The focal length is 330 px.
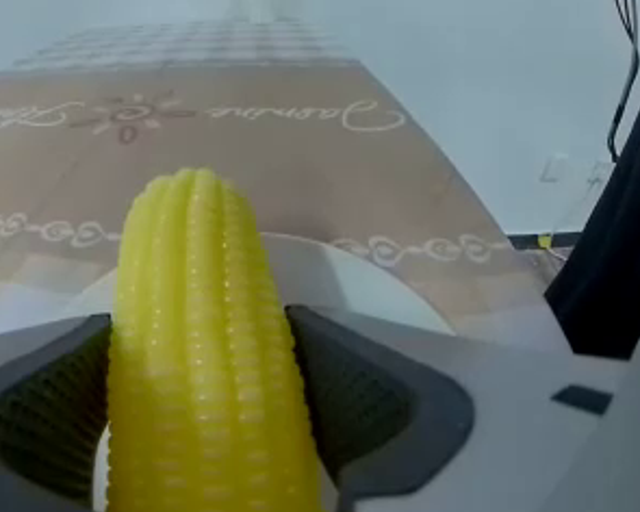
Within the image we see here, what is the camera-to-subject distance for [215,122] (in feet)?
0.82

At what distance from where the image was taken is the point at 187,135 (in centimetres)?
22.9

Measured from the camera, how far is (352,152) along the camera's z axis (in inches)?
9.43

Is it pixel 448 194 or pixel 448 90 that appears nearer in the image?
pixel 448 194

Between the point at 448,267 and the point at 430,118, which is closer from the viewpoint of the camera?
the point at 448,267

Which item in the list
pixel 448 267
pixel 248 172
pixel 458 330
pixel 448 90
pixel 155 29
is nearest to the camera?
pixel 458 330

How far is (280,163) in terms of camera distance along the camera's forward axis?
8.64 inches

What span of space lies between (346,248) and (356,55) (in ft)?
2.34

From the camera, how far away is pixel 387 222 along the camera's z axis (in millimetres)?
195

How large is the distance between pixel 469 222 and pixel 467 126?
0.83 m

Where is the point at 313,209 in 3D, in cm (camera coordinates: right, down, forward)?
(-0.3, -2.6, 19.3)

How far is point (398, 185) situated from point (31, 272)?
22.1 centimetres

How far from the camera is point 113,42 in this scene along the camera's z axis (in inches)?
17.07

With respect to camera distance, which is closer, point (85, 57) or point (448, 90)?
point (85, 57)

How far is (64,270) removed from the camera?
13.1 centimetres

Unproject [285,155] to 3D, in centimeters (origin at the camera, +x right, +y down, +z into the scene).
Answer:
(-2.2, -7.0, 22.7)

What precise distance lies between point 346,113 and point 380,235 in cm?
15.0

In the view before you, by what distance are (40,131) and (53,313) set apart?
20.6 centimetres

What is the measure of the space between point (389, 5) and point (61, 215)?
79.6 cm

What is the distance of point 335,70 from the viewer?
1.209 feet

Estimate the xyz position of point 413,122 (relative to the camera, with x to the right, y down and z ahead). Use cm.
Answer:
(8.7, -11.1, 28.6)

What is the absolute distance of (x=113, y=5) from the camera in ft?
1.67

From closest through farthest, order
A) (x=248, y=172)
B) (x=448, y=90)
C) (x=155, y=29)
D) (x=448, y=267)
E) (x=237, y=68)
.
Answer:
(x=448, y=267), (x=248, y=172), (x=237, y=68), (x=155, y=29), (x=448, y=90)
